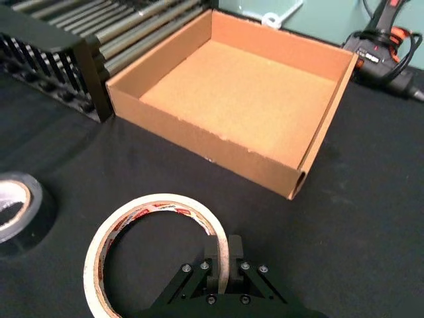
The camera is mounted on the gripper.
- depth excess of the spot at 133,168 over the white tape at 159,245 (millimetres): 42
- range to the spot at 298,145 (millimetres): 256
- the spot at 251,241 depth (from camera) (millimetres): 196
